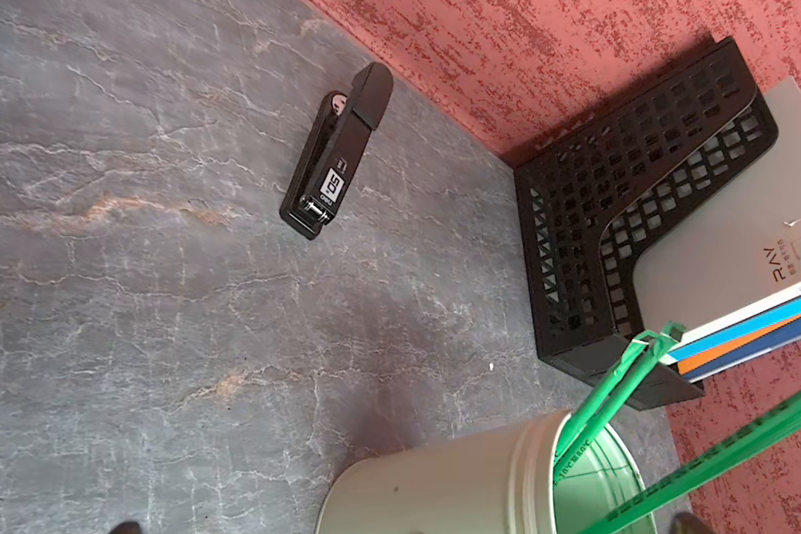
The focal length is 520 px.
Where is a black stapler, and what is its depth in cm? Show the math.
Position in the image: (352, 112)
Edges: (295, 229), (374, 62)
Size in pixels = sqrt((374 - 295)**2 + (229 - 62)**2) = 185 px
Actual size ~ 14.7 cm
Distance = focal length * actual size / size in pixels = 520 * 14.7 / 185 = 41.3 cm
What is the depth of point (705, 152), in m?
0.597
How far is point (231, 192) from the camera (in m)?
0.347
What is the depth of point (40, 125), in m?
0.272
